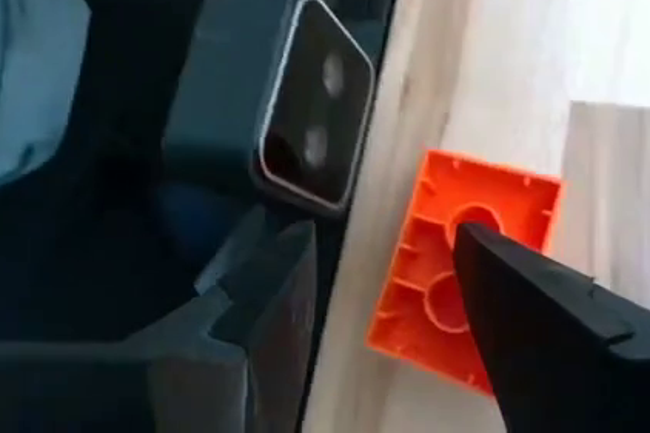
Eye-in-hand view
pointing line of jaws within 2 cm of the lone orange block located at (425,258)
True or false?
true
